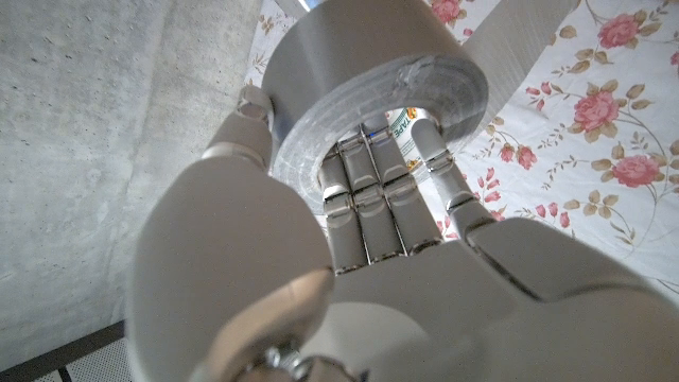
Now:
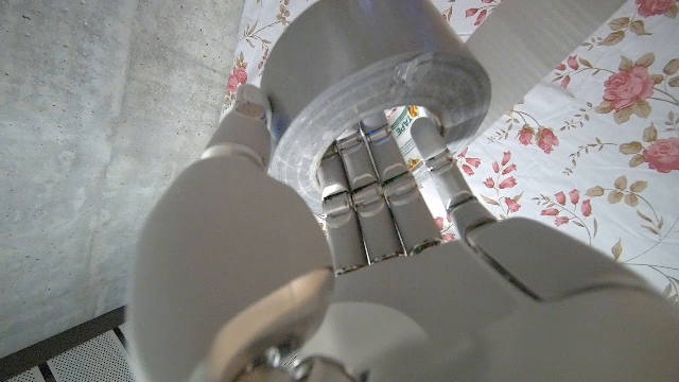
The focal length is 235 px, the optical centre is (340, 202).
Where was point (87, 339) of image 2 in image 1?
[103, 345]
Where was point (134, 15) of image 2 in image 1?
[157, 49]
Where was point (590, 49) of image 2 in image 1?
[560, 76]
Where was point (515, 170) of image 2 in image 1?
[498, 185]
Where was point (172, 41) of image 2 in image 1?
[189, 70]
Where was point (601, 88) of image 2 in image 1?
[571, 111]
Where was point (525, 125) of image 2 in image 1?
[506, 144]
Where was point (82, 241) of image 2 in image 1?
[103, 251]
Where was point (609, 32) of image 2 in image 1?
[576, 61]
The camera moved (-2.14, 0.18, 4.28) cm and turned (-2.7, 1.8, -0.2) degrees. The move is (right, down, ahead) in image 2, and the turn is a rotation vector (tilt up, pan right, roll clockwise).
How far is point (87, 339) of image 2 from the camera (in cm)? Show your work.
Same point in image 1: (103, 345)
Lens distortion: small, but non-square pixels can throw off triangulation
Depth by eye ≈ 94.9 cm
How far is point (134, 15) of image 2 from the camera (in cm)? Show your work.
Same point in image 1: (157, 49)
Lens distortion: small, but non-square pixels can throw off triangulation
Depth by eye ≈ 62.1 cm
